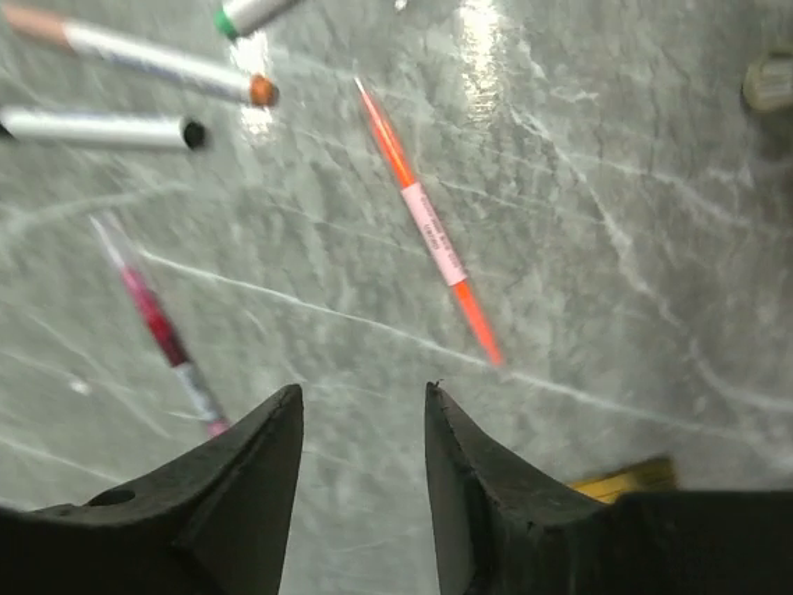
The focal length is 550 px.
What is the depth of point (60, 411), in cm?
29.3
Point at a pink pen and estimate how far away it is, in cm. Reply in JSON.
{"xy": [108, 226], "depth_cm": 26.7}
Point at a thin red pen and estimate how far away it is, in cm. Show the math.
Location: (432, 230)
Edges: (355, 76), (499, 364)
Size in pixels = √((499 - 355)² + (364 - 76)²) = 322 px
True size ≈ 14.8 cm
Distance = focal length × true size / size in pixels = 550 × 14.8 / 322 = 25.3 cm
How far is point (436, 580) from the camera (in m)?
0.296
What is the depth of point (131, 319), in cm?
27.7
